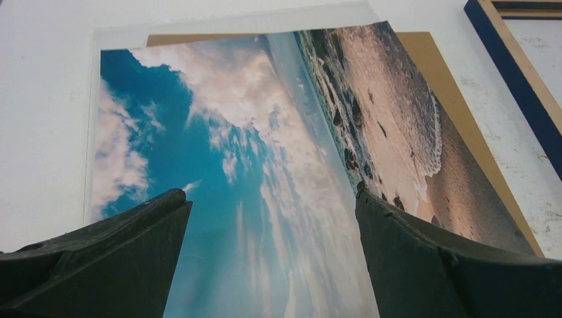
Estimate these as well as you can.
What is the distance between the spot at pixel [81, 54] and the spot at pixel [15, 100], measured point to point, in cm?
Roughly 7.0 centimetres.

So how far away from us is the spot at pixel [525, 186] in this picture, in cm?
Around 23.4 centimetres.

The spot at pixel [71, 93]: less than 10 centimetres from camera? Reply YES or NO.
NO

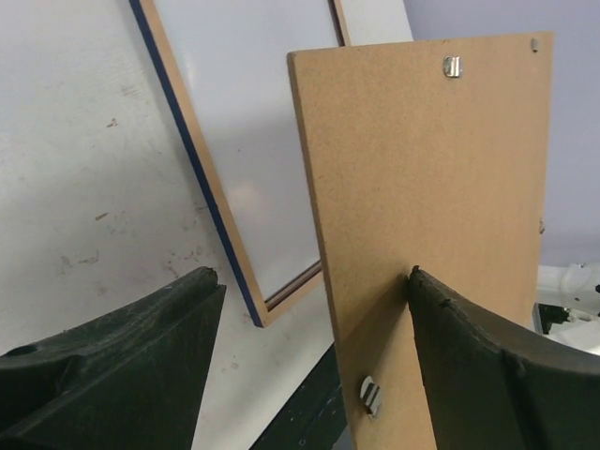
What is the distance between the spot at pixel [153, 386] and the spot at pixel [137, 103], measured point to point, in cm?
Roughly 39.1 centimetres.

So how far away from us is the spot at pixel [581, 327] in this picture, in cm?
Around 49.5 centimetres.

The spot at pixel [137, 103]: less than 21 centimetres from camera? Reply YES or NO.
NO

